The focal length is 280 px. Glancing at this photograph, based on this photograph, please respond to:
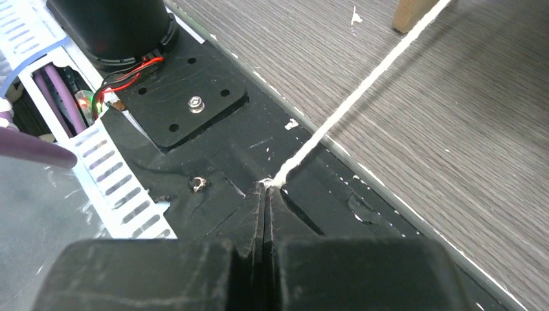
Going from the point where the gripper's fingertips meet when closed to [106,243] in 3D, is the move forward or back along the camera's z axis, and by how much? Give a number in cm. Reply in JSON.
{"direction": "back", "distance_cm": 11.5}

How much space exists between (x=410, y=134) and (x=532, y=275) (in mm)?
93

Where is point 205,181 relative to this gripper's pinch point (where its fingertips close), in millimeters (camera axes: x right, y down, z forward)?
(-35, -5, 12)

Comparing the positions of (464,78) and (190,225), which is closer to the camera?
(190,225)

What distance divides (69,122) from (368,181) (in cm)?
20.5

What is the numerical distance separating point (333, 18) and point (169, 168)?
17.6cm

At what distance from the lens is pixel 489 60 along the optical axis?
0.659ft

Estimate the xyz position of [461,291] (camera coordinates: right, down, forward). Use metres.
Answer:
(0.022, 0.015, 0.032)

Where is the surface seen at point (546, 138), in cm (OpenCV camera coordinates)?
(17.0, -1.2, 17.1)

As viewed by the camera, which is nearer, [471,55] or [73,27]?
[73,27]

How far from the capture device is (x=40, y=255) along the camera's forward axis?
14.9 centimetres

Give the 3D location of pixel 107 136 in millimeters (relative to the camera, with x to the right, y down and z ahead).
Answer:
(-105, -15, 179)

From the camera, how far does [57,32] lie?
226mm

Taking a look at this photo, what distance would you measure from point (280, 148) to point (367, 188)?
57mm

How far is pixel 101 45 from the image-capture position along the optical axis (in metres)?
0.18

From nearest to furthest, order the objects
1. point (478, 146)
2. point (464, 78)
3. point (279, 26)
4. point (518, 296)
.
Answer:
point (518, 296), point (478, 146), point (464, 78), point (279, 26)

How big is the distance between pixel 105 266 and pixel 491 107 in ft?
0.75

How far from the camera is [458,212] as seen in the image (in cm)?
15.3

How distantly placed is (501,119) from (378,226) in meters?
0.11

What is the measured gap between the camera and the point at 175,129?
177 mm

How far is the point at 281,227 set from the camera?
0.294ft

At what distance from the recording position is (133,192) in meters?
0.16

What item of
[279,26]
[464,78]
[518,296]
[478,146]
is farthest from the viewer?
[279,26]

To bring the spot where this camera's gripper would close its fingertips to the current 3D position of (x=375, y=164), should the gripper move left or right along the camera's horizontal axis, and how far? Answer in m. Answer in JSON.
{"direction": "right", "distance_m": 0.066}

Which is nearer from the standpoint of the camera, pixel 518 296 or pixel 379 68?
pixel 518 296

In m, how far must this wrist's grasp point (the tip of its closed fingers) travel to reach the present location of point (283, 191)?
0.02

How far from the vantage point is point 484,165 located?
165 mm
